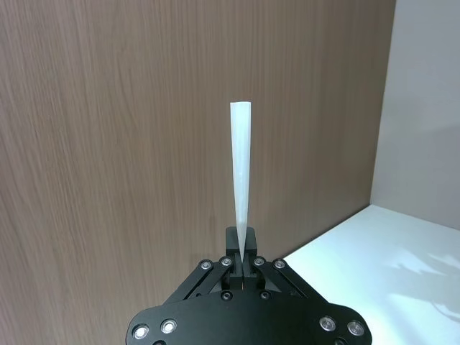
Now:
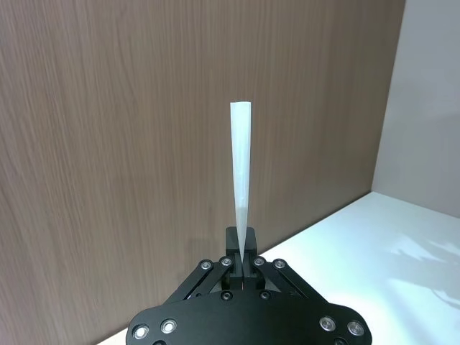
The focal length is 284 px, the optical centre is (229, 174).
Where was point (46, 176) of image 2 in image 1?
[51, 203]
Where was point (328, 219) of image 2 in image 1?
[327, 233]
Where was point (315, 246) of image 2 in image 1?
[315, 261]
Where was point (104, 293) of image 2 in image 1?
[107, 314]
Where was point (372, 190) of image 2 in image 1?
[371, 203]
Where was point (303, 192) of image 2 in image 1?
[302, 207]
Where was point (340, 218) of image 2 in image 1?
[339, 231]
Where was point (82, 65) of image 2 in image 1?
[85, 98]
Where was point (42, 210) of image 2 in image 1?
[48, 235]
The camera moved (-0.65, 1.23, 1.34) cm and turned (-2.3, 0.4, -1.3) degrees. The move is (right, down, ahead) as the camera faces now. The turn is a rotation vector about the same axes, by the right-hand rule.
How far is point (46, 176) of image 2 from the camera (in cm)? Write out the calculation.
In image 1: (51, 203)
Lens distortion: small
With the camera's turn undone = (51, 203) rotated by (2.3, -0.4, 1.3) degrees = (48, 188)
Disparity in y = 188 - 176 = 12 px
Pixels from centre = 188 - 174 = 14 px
Depth = (focal length × move down - pixels from centre × move ahead) / disparity = (284 × 1.23 - 14 × 1.34) / 12 = (349.32 - 18.76) / 12 = 330.56 / 12 = 27.5 cm
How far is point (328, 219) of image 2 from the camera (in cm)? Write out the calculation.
In image 1: (327, 233)
Lens distortion: small
With the camera's turn undone = (327, 233) rotated by (2.3, -0.4, 1.3) degrees = (323, 223)
Disparity in x = 323 - 328 = -5 px, too small to triangulate
Estimated depth ≈ 65.5 cm
